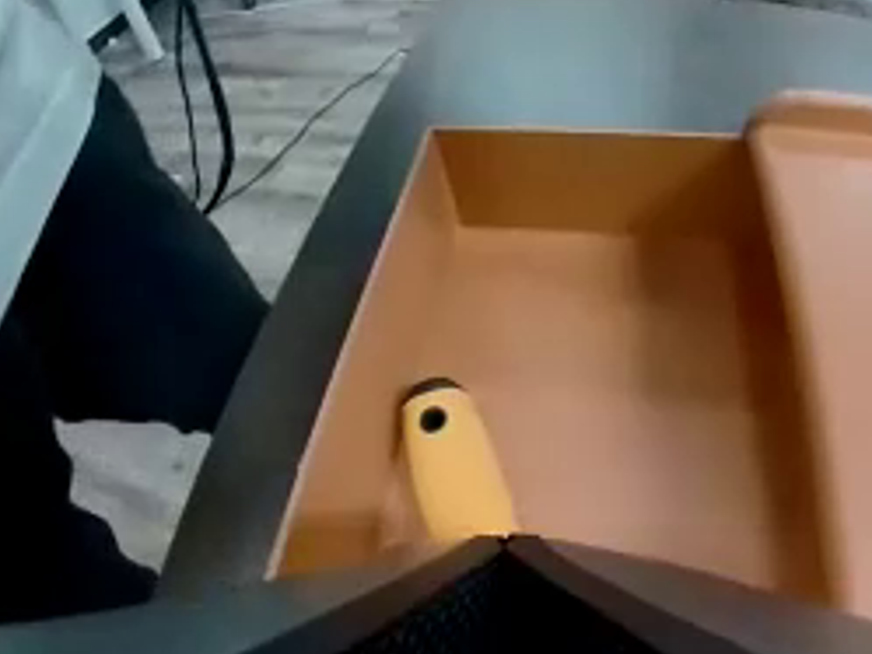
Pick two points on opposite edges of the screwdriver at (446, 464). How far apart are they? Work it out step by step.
Physical size: about 3.1 cm
Edge pixels: (402, 479), (495, 448)
Size in the image = sqrt((495 - 402)^2 + (479 - 448)^2) = 98 px
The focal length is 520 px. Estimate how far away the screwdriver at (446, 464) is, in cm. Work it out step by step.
Distance = focal length * physical size / size in the image = 520 * 3.1 / 98 = 16.4 cm
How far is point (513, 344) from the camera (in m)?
0.197
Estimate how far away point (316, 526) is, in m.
0.134
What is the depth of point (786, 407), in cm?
17.3
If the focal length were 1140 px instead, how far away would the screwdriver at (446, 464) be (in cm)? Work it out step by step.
Distance = focal length * physical size / size in the image = 1140 * 3.1 / 98 = 36.1 cm
